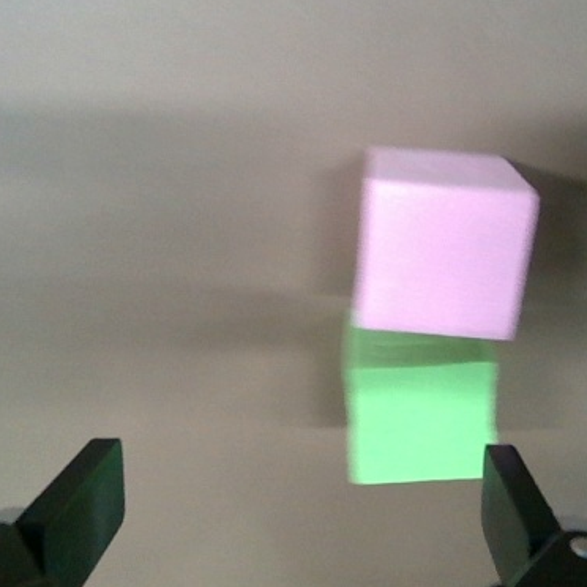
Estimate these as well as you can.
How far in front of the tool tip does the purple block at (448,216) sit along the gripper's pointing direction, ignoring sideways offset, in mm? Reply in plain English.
The purple block at (448,216) is 55 millimetres ahead.

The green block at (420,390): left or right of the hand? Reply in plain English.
Looks like right.

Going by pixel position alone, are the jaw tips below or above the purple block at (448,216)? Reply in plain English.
The jaw tips appear below the purple block at (448,216) in the image.

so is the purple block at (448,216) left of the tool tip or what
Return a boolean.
False

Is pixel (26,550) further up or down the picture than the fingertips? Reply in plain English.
Pixel (26,550) is further down in the picture.

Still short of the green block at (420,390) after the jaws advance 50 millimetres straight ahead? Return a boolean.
True

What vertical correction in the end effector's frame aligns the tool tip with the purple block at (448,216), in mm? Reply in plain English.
The gripper should go 67 millimetres up.

